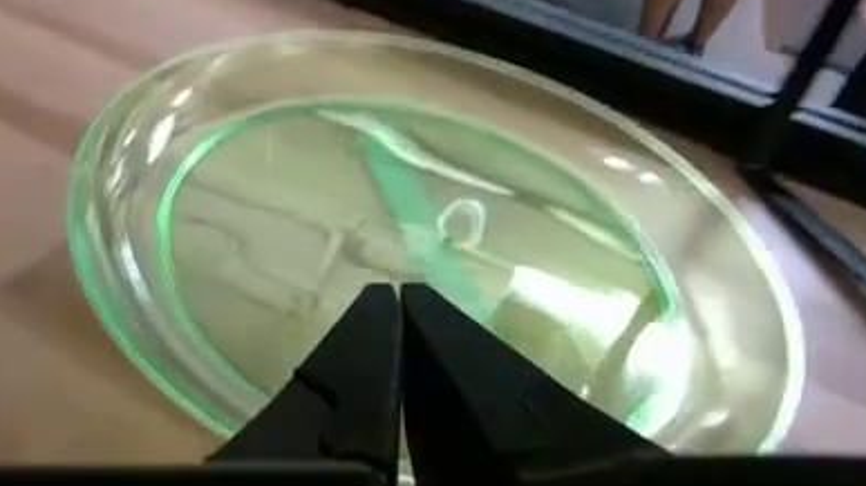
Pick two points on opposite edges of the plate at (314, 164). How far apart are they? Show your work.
Physical size ≈ 17.6 cm
Edge pixels: (67, 226), (761, 250)
Apparent size = √((761 - 67)² + (250 - 226)²) = 694 px
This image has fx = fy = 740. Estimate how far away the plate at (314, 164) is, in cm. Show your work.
Depth = focal length × physical size / apparent size = 740 × 17.6 / 694 = 18.8 cm
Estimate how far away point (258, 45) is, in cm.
22.3
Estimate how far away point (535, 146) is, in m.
0.218
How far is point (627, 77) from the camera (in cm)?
25.3
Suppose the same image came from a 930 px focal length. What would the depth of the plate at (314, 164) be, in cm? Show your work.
Depth = focal length × physical size / apparent size = 930 × 17.6 / 694 = 23.6 cm
